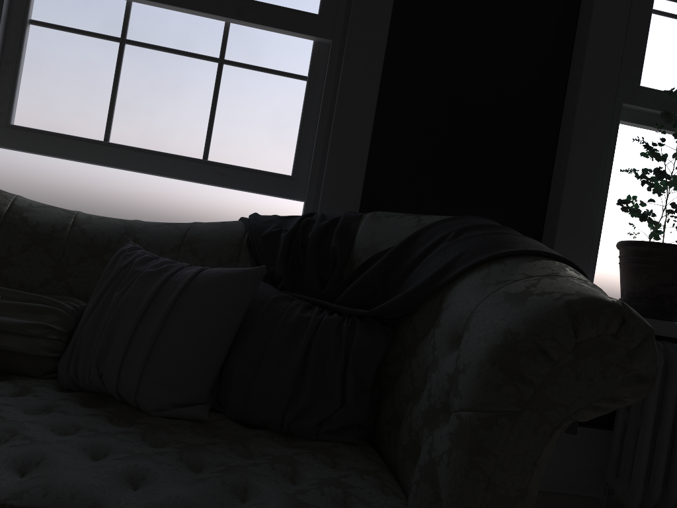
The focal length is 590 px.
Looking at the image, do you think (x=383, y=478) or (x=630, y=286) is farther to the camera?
(x=630, y=286)

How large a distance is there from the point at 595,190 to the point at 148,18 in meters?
2.17

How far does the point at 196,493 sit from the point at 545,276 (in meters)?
0.86

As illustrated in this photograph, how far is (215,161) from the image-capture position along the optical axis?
8.61 feet

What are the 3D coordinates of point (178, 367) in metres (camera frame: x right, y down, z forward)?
(-0.42, 0.27, 1.55)

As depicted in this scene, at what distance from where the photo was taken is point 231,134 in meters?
2.63

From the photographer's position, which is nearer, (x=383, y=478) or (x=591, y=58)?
(x=383, y=478)

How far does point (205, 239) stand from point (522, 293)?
3.87ft

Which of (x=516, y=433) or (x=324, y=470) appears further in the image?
(x=324, y=470)

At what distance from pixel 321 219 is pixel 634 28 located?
6.26ft

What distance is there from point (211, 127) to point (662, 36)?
7.21 feet

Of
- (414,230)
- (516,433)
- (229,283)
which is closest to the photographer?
(516,433)

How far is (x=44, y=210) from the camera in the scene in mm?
2032

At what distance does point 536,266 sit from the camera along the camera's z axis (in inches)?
54.6

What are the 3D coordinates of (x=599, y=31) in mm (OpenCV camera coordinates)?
(1218, -1091, 2730)

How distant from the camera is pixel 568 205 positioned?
2.73m

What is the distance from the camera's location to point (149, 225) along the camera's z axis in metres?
2.09

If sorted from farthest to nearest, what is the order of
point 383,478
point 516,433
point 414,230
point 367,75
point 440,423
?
point 367,75 → point 414,230 → point 383,478 → point 440,423 → point 516,433

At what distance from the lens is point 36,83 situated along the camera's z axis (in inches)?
99.2

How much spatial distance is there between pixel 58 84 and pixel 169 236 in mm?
1043

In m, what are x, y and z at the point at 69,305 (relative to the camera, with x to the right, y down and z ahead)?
(-0.83, 0.12, 1.82)

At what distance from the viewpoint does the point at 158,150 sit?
259 centimetres

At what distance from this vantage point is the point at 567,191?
2.73 meters
